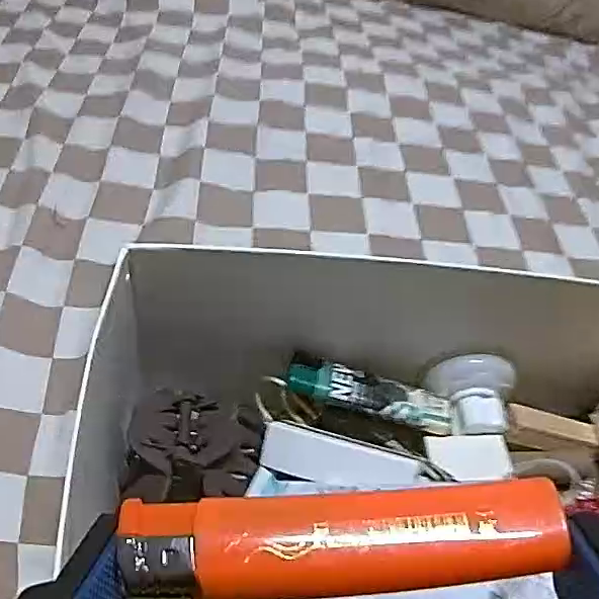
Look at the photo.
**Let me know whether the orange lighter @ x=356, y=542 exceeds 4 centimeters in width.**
no

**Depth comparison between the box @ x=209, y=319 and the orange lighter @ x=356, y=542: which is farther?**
I think the box.

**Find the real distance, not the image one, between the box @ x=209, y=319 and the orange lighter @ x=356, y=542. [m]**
Around 0.185 meters.

